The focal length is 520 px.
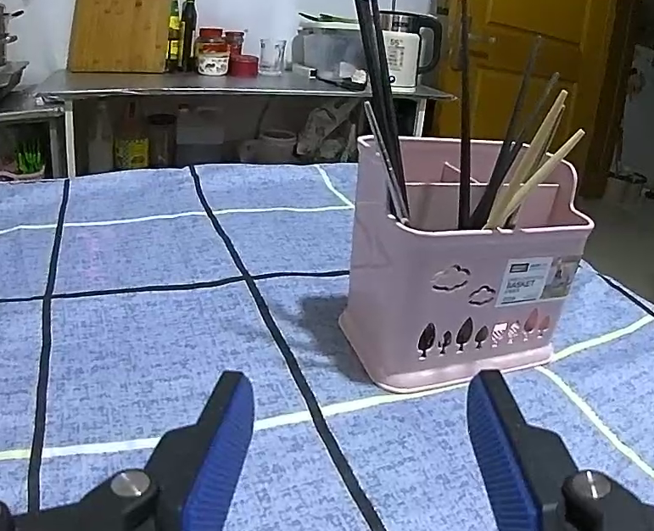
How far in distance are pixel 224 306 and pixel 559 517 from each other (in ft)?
1.100

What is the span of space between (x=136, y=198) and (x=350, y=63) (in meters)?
1.182

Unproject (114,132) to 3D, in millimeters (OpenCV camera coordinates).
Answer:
(-658, -400, 1475)

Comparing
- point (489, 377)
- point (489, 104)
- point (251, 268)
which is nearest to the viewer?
point (489, 377)

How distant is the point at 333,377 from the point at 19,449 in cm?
19.6

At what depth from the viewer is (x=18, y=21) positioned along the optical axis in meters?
1.315

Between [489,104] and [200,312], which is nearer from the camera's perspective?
[200,312]

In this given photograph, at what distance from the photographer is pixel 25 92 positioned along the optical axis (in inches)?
47.82

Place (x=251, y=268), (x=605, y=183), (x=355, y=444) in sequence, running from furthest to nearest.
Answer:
(x=605, y=183) → (x=251, y=268) → (x=355, y=444)

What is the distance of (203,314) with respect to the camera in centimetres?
37.7

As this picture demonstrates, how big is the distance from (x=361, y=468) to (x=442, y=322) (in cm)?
10.2

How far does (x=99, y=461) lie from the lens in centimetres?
24.3

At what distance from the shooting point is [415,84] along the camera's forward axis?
145.9cm

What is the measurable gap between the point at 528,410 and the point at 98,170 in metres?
1.485

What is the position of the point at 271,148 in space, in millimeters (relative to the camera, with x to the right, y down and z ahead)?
(-187, -385, 1688)

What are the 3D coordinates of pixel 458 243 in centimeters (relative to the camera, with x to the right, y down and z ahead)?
(7.3, -1.2, 28.3)

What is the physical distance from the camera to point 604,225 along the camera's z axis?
278.1 cm

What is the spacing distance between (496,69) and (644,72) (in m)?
2.346

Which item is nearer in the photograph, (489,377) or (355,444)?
(489,377)

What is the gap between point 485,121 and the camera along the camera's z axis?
170.0 cm

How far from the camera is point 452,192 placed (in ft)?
1.055

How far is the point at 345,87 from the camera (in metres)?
1.416

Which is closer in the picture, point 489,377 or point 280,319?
point 489,377
